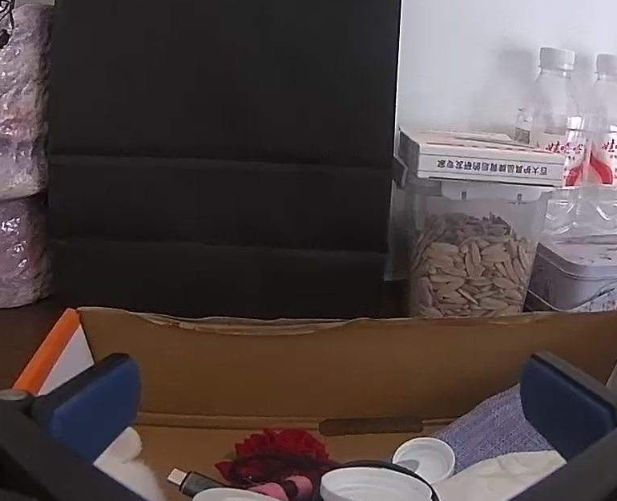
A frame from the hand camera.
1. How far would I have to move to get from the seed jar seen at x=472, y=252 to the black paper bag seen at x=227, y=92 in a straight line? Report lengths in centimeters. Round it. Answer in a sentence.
From the seed jar seen at x=472, y=252 to the black paper bag seen at x=227, y=92 it is 21 centimeters.
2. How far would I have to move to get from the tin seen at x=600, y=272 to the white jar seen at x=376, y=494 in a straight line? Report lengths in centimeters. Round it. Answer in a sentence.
From the tin seen at x=600, y=272 to the white jar seen at x=376, y=494 it is 31 centimeters.
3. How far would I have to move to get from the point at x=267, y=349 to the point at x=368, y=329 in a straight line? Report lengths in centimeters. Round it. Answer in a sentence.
From the point at x=267, y=349 to the point at x=368, y=329 it is 5 centimeters.
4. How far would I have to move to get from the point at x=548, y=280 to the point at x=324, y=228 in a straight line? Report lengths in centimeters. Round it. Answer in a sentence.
From the point at x=548, y=280 to the point at x=324, y=228 it is 19 centimeters.
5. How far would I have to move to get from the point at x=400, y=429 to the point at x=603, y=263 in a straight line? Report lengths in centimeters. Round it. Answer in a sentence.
From the point at x=400, y=429 to the point at x=603, y=263 it is 23 centimeters.
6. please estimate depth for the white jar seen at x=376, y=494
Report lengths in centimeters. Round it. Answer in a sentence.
The camera is separated from the white jar seen at x=376, y=494 by 21 centimeters.
